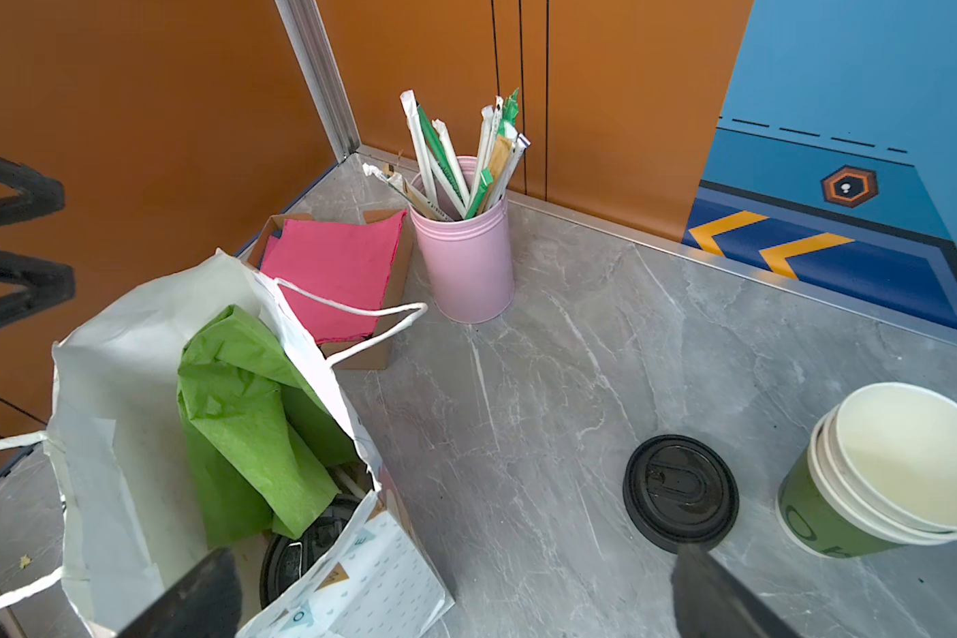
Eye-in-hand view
Quick one: is the pink tumbler @ (463, 248) leftward of the tool tip?
Nope.
Which way should the end effector shift to line up with the green napkin @ (263, 435), left or right?
left
Give me the fingertip distance to the black lid @ (681, 489). Use meters. Just the number.
0.360
If we only count the gripper's forward direction, how far is the green napkin @ (263, 435) from the fingertips, in meters? Just the number.
0.180
What forward distance along the gripper's axis separates the fingertips from the pink tumbler @ (463, 248), in meters? Just the number.
0.395
